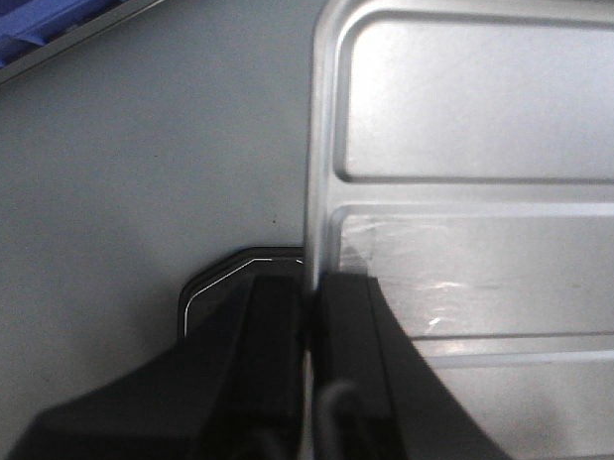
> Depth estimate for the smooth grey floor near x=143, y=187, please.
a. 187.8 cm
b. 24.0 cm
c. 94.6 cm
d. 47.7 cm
c
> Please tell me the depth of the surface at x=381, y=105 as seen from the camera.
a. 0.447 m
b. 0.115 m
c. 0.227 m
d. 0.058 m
b
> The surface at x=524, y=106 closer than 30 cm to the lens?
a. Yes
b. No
a
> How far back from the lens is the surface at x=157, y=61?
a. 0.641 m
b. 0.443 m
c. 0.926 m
c
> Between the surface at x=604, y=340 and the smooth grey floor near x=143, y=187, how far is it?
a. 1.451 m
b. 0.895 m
b
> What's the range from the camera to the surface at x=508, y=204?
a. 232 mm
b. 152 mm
b
